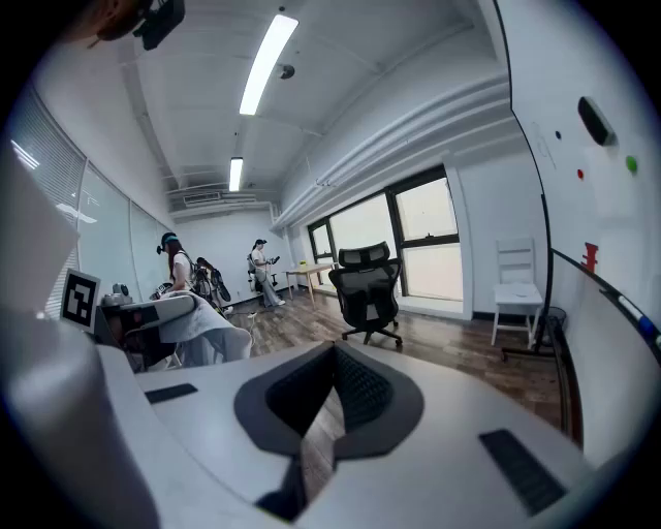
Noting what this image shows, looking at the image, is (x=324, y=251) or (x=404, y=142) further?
(x=324, y=251)

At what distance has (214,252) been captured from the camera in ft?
11.875

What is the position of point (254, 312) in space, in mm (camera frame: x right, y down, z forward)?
(-1738, 1062, 3143)

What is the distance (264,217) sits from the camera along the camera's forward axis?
438.1cm

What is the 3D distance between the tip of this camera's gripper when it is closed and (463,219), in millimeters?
1776

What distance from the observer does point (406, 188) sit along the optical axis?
1.899 meters

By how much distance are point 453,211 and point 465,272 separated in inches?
29.35

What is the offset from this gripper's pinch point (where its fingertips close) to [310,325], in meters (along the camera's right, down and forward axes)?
(-0.329, 0.844, 2.060)

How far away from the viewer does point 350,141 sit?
1924 mm

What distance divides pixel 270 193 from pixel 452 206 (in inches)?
177.92

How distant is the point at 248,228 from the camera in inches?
162.41

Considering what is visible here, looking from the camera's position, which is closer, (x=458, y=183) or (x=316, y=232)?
(x=458, y=183)

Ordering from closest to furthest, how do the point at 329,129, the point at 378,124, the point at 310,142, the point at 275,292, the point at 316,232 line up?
1. the point at 378,124
2. the point at 329,129
3. the point at 310,142
4. the point at 275,292
5. the point at 316,232

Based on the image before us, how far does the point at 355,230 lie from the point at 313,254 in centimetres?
169.5

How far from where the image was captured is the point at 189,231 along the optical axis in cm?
324.3

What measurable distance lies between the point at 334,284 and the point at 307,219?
288.1 cm

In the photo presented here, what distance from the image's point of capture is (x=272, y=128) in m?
2.094

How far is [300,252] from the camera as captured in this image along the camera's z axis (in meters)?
4.285

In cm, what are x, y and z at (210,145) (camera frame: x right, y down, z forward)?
(-226.2, -219.2, 198.8)

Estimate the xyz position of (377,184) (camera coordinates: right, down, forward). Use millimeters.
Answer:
(606, -1103, 1967)

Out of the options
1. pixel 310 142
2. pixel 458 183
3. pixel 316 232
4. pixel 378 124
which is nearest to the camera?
pixel 458 183

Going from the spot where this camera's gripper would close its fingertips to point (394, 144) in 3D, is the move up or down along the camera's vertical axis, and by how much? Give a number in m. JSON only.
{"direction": "up", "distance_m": 1.312}

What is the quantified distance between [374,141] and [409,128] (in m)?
0.361

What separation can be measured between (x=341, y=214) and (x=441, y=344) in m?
2.777

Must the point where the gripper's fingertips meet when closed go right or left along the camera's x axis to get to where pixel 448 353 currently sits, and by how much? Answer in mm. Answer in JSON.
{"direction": "right", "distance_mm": 980}

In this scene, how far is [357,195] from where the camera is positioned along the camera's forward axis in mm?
2340

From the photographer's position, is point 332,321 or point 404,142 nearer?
point 404,142
